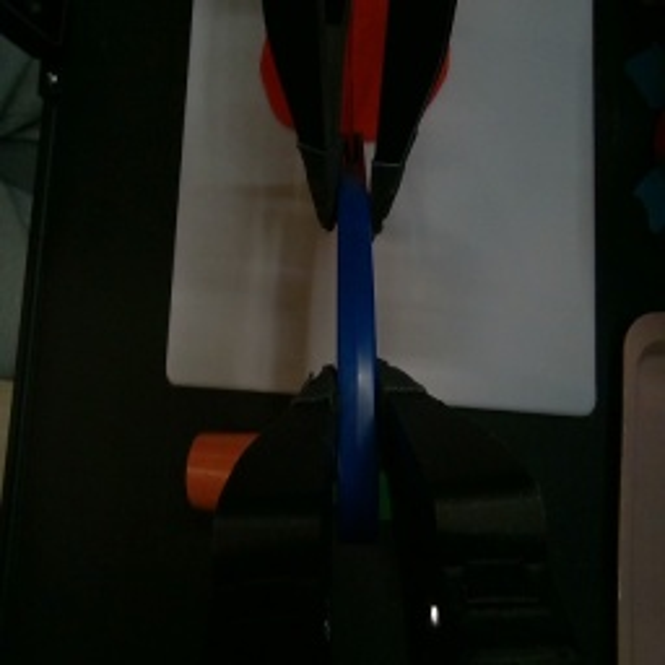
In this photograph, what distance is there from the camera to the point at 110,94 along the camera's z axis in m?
0.284

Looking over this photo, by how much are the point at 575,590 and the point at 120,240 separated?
12.81 inches

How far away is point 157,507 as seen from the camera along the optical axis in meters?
0.255

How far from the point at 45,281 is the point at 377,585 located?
265 millimetres

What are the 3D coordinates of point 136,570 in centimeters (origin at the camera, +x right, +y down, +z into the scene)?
(-12.4, 11.2, 25.3)

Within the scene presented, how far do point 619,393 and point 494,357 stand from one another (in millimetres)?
75

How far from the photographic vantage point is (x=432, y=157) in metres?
0.257

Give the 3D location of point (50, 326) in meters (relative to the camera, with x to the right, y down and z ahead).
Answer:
(-0.191, -0.002, 0.271)

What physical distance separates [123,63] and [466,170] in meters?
0.243

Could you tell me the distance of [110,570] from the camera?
10.01 inches

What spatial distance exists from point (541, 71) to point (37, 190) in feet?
1.127

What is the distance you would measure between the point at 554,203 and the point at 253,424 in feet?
0.696

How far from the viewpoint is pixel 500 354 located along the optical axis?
243 mm

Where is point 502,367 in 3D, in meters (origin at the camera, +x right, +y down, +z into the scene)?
(0.100, 0.017, 0.242)

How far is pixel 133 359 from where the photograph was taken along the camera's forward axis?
26.4cm

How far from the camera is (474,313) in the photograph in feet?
0.808

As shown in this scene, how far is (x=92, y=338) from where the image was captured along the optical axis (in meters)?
0.268

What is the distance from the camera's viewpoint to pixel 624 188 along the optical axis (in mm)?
249
